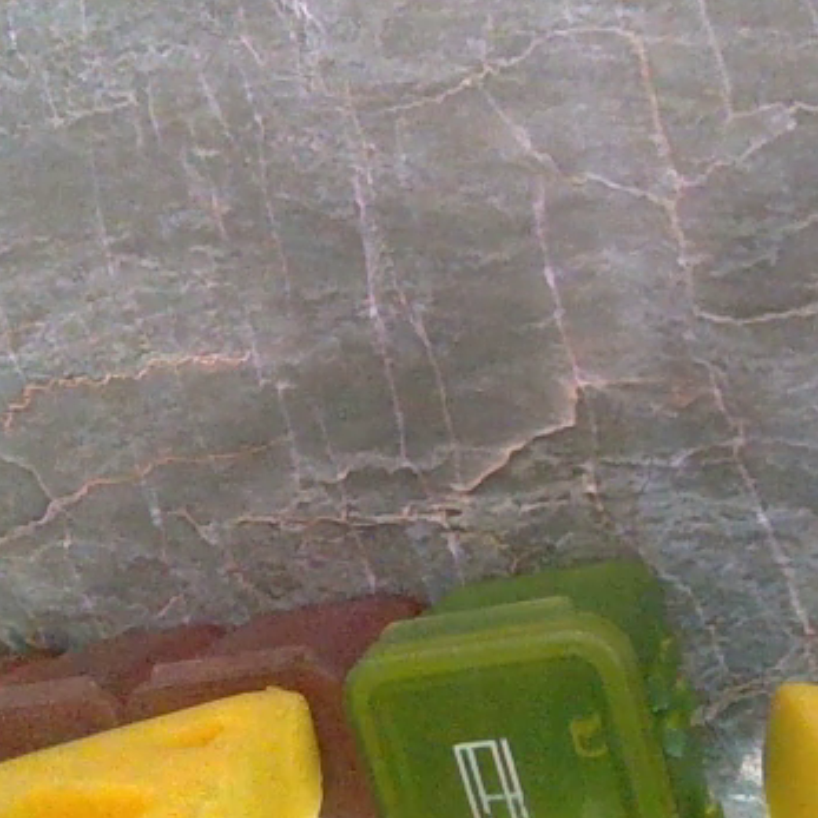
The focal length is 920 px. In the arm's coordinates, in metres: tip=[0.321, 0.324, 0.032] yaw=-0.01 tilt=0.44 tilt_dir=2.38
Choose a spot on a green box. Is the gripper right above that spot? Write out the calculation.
Green box: at (515, 816)
Going straight down, the gripper lands at: (538, 727)
Gap right in the picture ~ 0.001 m
Gap up in the picture ~ -0.003 m
Picture right, in the arm's axes = (cos(yaw), sin(yaw)) = (cos(-0.01), sin(-0.01)) = (1.000, -0.010)
Picture up, in the arm's axes = (-sin(yaw), cos(yaw)) = (0.010, 1.000)
Move = gap right * picture right + gap up * picture up = 0.001 * (1.000, -0.010) + (-0.003) * (0.010, 1.000) = (0.001, -0.003) m
Goal = tip + move = (0.321, 0.324) + (0.001, -0.003) = (0.322, 0.321) m
Distance to move = sqrt(0.001**2 + (-0.003)**2) = 0.003 m
Lined up (within 0.02 m)? 0.003 < 0.02, so yes
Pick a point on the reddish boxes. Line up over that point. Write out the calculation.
Reddish boxes: at (128, 684)
Going straight down, the gripper lands at: (538, 727)
Gap right in the picture ~ -0.045 m
Gap up in the picture ~ 0.001 m
Picture right, in the arm's axes = (cos(yaw), sin(yaw)) = (cos(-0.01), sin(-0.01)) = (1.000, -0.010)
Picture up, in the arm's axes = (-sin(yaw), cos(yaw)) = (0.010, 1.000)
Move = gap right * picture right + gap up * picture up = -0.045 * (1.000, -0.010) + 0.001 * (0.010, 1.000) = (-0.045, 0.001) m
Goal = tip + move = (0.321, 0.324) + (-0.045, 0.001) = (0.276, 0.325) m
Distance to move = sqrt((-0.045)**2 + 0.001**2) = 0.045 m
Lined up already (within 0.02 m)? 0.045 >= 0.02, so no
